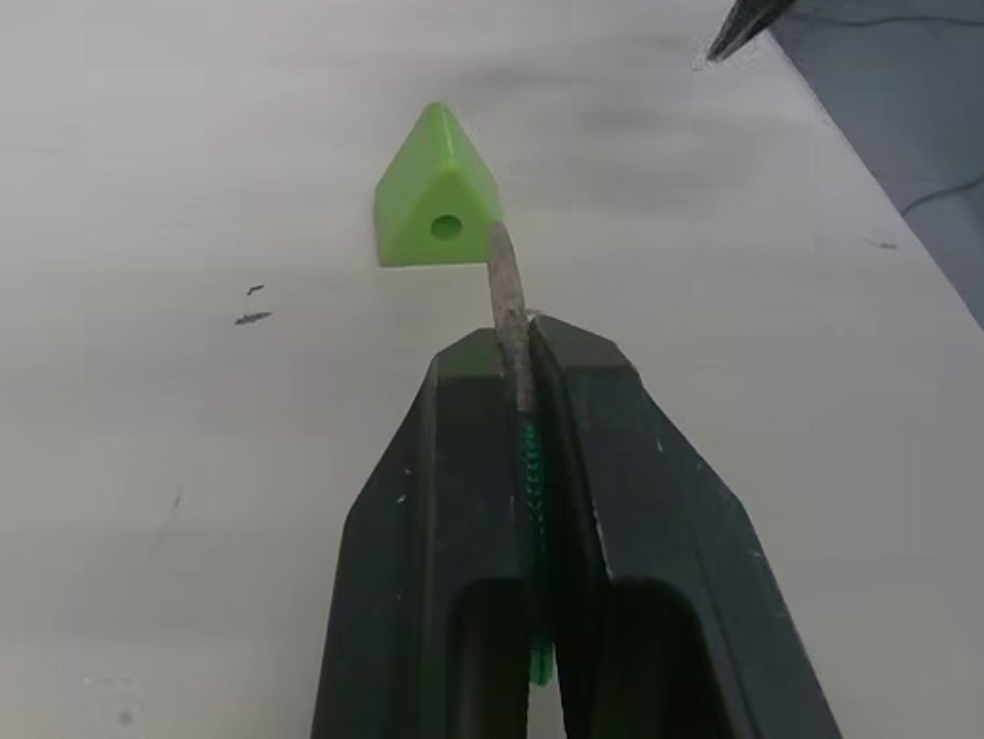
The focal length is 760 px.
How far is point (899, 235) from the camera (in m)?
0.193
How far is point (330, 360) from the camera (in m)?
0.156
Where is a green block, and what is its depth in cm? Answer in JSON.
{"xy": [438, 197], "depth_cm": 17.0}
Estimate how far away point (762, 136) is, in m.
0.229
